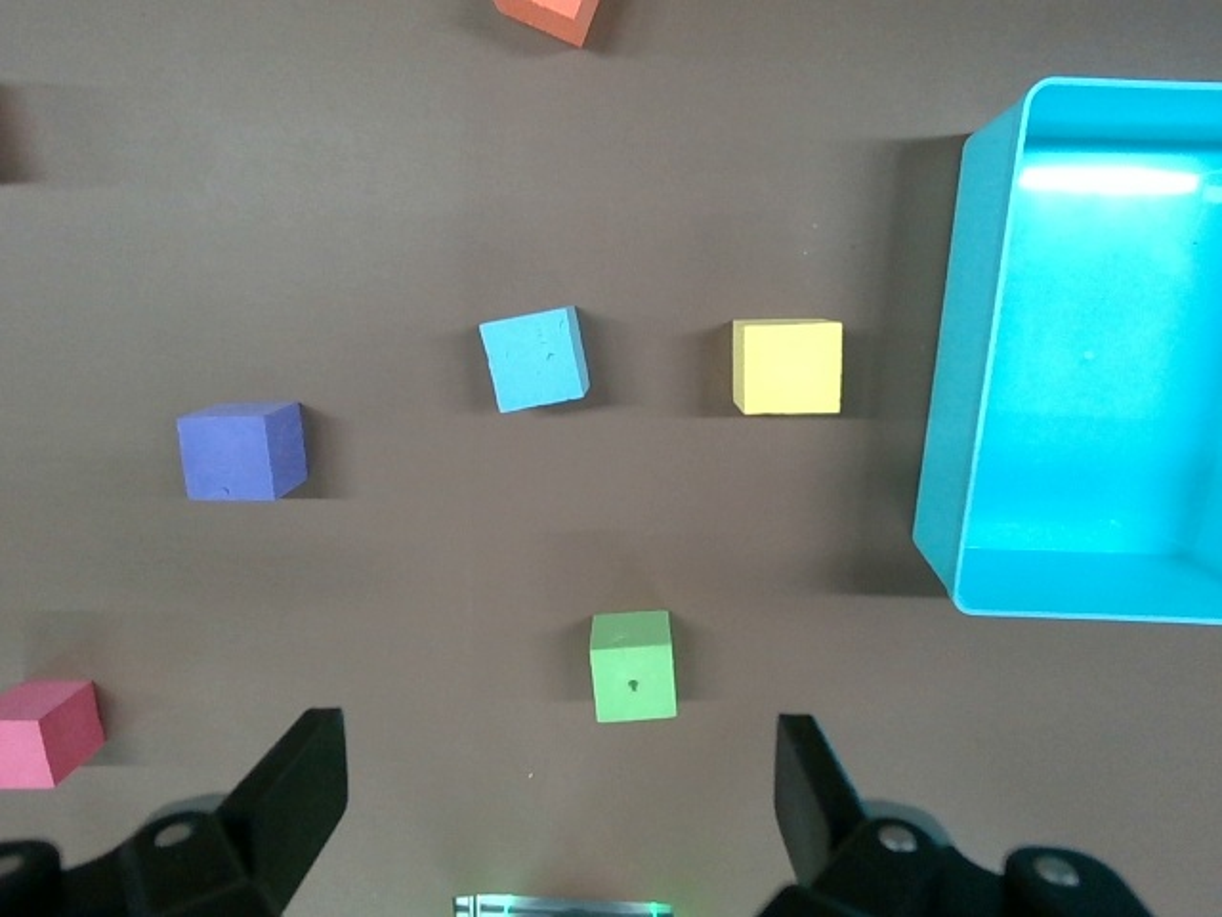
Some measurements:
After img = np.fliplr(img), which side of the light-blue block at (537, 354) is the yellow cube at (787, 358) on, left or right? left
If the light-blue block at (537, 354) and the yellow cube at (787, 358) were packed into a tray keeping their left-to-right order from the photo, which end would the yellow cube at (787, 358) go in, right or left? right
